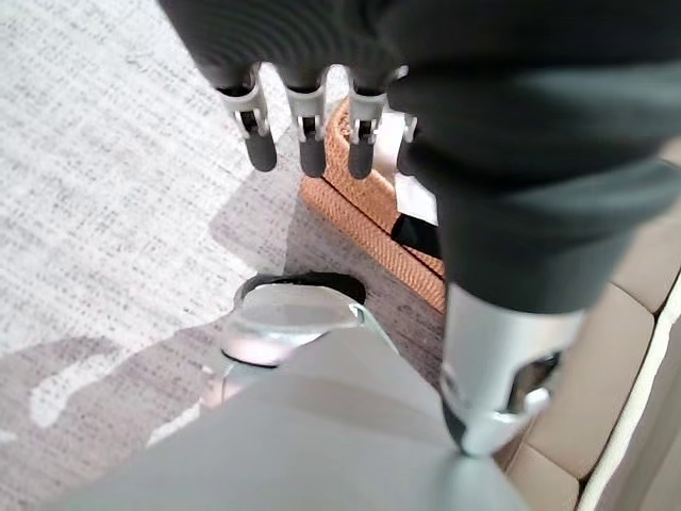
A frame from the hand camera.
**What is the distance between the camera and the point at (215, 282)? Give it in cm. Round it.**
56

**Given the point at (411, 402) and the point at (46, 154), return the one farther from the camera.**
point at (46, 154)

**What depth does the camera see the point at (383, 476) at? Give it in cm. Round it.**
10

**which one is more distant the point at (417, 303) or the point at (232, 84)**
point at (417, 303)

**What distance is the point at (575, 495) from the camera at? Give it in cm. Round it.**
37

**Any idea how far the point at (575, 495) is from the point at (232, 84)? Give it in cm. Round it.**
49

